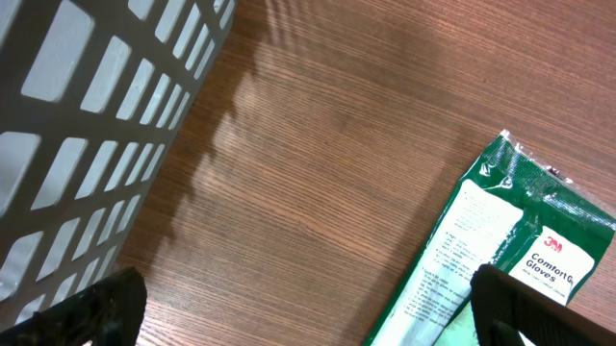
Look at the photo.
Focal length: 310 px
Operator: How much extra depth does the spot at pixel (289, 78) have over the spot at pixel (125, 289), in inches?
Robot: About 6.6 inches.
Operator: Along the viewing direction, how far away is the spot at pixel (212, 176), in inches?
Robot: About 9.9 inches.
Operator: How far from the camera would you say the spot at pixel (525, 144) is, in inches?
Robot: About 10.3 inches.
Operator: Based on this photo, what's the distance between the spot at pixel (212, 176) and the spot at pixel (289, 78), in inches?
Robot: About 4.0 inches.
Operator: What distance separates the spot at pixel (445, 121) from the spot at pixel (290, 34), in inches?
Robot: About 5.7 inches.
